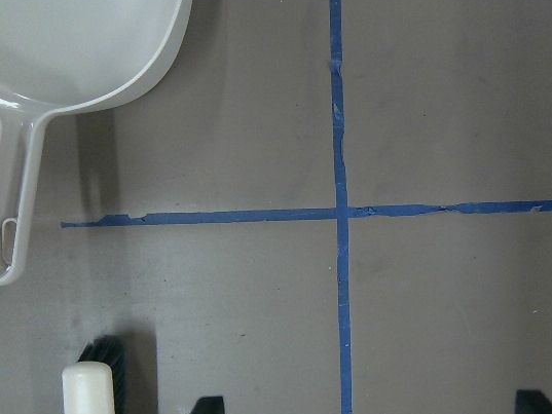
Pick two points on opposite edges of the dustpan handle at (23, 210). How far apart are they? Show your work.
Actual size ≈ 12.2 cm
Edge pixels: (23, 113), (23, 270)
Size in pixels = 270 - 113 = 157 px
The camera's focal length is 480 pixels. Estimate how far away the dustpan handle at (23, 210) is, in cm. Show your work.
Distance from the camera = focal length · actual size / size in pixels = 480 · 12.2 / 157 = 37.3 cm
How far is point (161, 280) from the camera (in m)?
0.432
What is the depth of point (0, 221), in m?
0.347
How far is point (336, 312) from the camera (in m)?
0.440
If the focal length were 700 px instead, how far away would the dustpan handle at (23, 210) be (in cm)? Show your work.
Distance from the camera = focal length · actual size / size in pixels = 700 · 12.2 / 157 = 54.4 cm
